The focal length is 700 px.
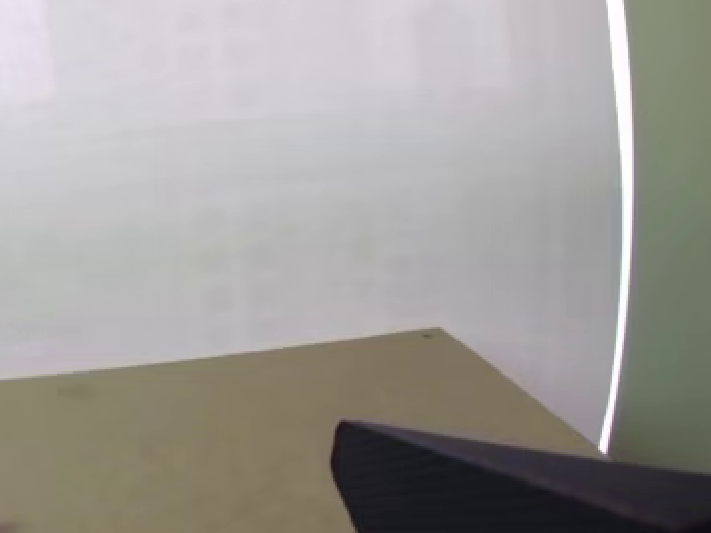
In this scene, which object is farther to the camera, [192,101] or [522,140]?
[522,140]

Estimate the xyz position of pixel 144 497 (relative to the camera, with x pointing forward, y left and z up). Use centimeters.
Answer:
(35.3, 11.0, -12.8)

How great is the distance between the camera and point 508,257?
26.86 inches

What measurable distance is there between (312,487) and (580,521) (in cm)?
32.4

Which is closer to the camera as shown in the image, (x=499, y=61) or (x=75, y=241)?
(x=75, y=241)

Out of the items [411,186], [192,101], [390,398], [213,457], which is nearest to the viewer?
[213,457]

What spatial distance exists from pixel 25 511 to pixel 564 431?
1.046 ft

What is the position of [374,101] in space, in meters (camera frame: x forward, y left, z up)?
(0.604, -0.021, 0.143)

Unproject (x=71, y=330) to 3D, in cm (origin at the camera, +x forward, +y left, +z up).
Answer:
(54.4, 23.5, -5.4)

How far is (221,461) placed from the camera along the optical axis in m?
0.395

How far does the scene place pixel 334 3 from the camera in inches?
22.69

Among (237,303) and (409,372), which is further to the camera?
(237,303)

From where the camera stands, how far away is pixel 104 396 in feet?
1.581

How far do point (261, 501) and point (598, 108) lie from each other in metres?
0.543

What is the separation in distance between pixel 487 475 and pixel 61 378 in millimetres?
507

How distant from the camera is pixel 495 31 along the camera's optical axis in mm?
636

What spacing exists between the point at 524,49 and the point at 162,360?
0.451 meters

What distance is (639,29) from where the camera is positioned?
706 mm

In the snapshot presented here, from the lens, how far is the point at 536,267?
0.697m

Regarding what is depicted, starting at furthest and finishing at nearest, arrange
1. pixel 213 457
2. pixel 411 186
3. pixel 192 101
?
pixel 411 186 > pixel 192 101 > pixel 213 457

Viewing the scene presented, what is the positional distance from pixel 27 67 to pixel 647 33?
648 millimetres

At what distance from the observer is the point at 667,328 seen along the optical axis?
2.611ft

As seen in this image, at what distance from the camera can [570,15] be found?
66.4cm
